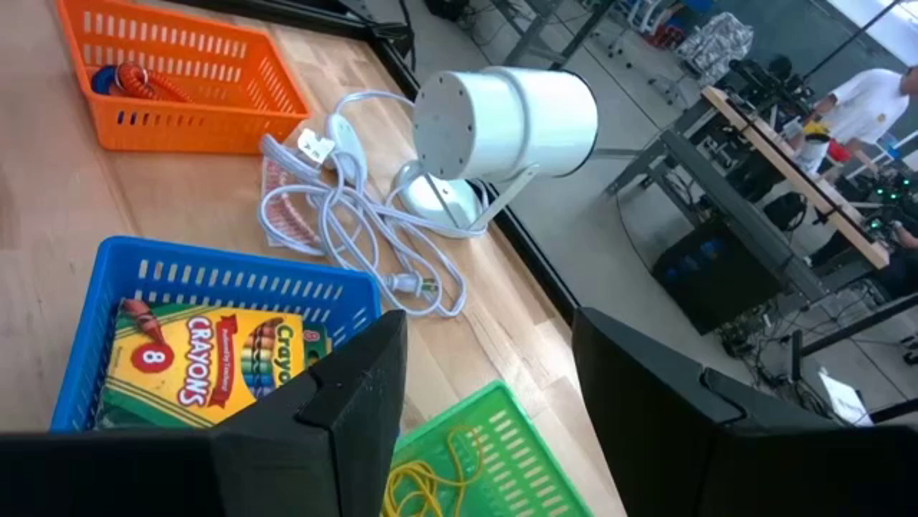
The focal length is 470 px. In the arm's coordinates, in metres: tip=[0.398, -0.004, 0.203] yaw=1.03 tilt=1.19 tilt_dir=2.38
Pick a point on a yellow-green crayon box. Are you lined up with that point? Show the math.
Yellow-green crayon box: at (202, 358)
Going straight down, the gripper lands: below the image
Offset right in the image ≈ -0.070 m
Offset up in the image ≈ 0.071 m
Image right, in the arm's axes = (cos(yaw), sin(yaw)) = (cos(1.03), sin(1.03)) = (0.515, 0.857)
Image up, in the arm's axes = (-sin(yaw), cos(yaw)) = (-0.857, 0.515)
Move = offset right * image right + offset up * image up = -0.070 * (0.515, 0.857) + 0.071 * (-0.857, 0.515) = (-0.097, -0.023) m
New position = tip + move = (0.398, -0.004) + (-0.097, -0.023) = (0.301, -0.027) m
Distance to move = sqrt((-0.097)^2 + (-0.023)^2) = 0.100 m
Lined up (within 0.02 m)? 0.100 >= 0.02, so no
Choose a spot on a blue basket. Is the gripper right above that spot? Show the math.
Blue basket: at (145, 270)
Going straight down, the gripper lands: below the image
Offset right in the image ≈ -0.113 m
Offset up in the image ≈ 0.107 m
Image right, in the arm's axes = (cos(yaw), sin(yaw)) = (cos(1.03), sin(1.03)) = (0.515, 0.857)
Image up, in the arm's axes = (-sin(yaw), cos(yaw)) = (-0.857, 0.515)
Move = offset right * image right + offset up * image up = -0.113 * (0.515, 0.857) + 0.107 * (-0.857, 0.515) = (-0.150, -0.042) m
New position = tip + move = (0.398, -0.004) + (-0.150, -0.042) = (0.248, -0.046) m
Distance to move = sqrt((-0.150)^2 + (-0.042)^2) = 0.156 m
Lined up (within 0.02 m)? 0.156 >= 0.02, so no
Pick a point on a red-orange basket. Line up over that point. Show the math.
Red-orange basket: at (218, 58)
Going straight down, the gripper lands: below the image
Offset right in the image ≈ -0.158 m
Offset up in the image ≈ 0.347 m
Image right, in the arm's axes = (cos(yaw), sin(yaw)) = (cos(1.03), sin(1.03)) = (0.515, 0.857)
Image up, in the arm's axes = (-sin(yaw), cos(yaw)) = (-0.857, 0.515)
Move = offset right * image right + offset up * image up = -0.158 * (0.515, 0.857) + 0.347 * (-0.857, 0.515) = (-0.379, 0.043) m
New position = tip + move = (0.398, -0.004) + (-0.379, 0.043) = (0.019, 0.039) m
Distance to move = sqrt((-0.379)^2 + 0.043^2) = 0.381 m
Lined up already (within 0.02 m)? 0.381 >= 0.02, so no
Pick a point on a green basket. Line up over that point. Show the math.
Green basket: at (521, 488)
Going straight down, the gripper lands: below the image
Offset right in the image ≈ 0.147 m
Offset up in the image ≈ 0.047 m
Image right, in the arm's axes = (cos(yaw), sin(yaw)) = (cos(1.03), sin(1.03)) = (0.515, 0.857)
Image up, in the arm's axes = (-sin(yaw), cos(yaw)) = (-0.857, 0.515)
Move = offset right * image right + offset up * image up = 0.147 * (0.515, 0.857) + 0.047 * (-0.857, 0.515) = (0.035, 0.150) m
New position = tip + move = (0.398, -0.004) + (0.035, 0.150) = (0.433, 0.146) m
Distance to move = sqrt(0.035^2 + 0.150^2) = 0.154 m
Lined up already (within 0.02 m)? 0.154 >= 0.02, so no
